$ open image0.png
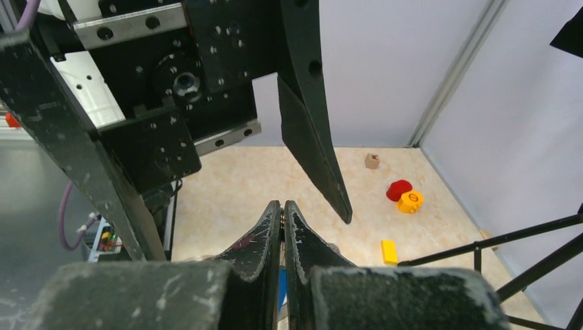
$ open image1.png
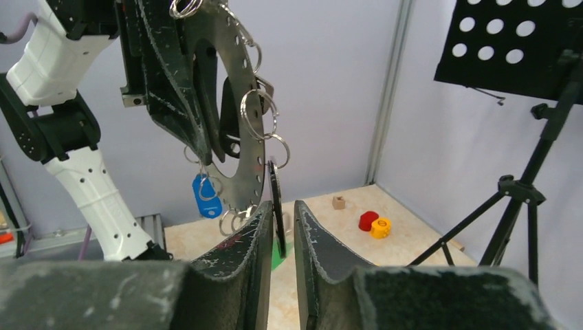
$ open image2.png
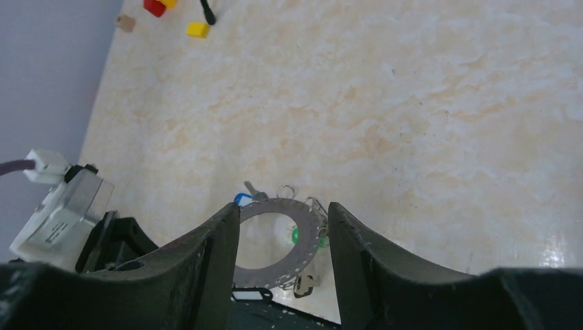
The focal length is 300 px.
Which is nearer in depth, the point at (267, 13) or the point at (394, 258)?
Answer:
the point at (394, 258)
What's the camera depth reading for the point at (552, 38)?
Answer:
about 28.8 cm
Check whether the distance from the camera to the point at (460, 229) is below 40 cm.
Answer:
yep
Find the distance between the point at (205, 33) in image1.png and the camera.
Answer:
about 17.2 cm
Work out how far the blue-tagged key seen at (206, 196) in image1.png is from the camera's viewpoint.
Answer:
about 27.3 cm
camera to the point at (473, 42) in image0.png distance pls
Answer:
about 74.1 cm
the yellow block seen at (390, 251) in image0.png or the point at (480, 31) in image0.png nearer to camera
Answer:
the yellow block seen at (390, 251) in image0.png
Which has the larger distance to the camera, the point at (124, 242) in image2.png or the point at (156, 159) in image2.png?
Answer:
the point at (156, 159) in image2.png
